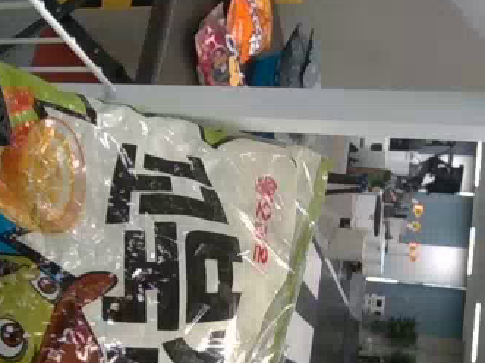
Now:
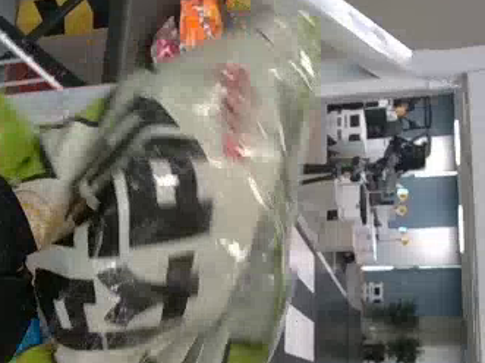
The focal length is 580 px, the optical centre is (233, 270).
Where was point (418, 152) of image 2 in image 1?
[453, 176]
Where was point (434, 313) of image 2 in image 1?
[433, 332]
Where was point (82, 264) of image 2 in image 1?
moved
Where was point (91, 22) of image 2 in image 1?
out of view
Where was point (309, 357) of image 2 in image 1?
out of view
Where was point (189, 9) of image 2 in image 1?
out of view
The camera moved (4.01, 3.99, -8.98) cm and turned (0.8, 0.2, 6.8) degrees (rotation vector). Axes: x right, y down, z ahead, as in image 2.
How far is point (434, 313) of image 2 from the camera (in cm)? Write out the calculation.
In image 1: (433, 332)
Lens distortion: small
Without the rotation = (433, 332) rotated by (-0.8, -0.2, -6.8) degrees = (437, 316)
Parallax in x = 437 - 434 = 3 px, too small to triangulate
Depth ≈ 816.4 cm
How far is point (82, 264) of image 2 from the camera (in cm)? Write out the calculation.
In image 1: it moved, so can't triangulate
Depth ≈ 16.4 cm
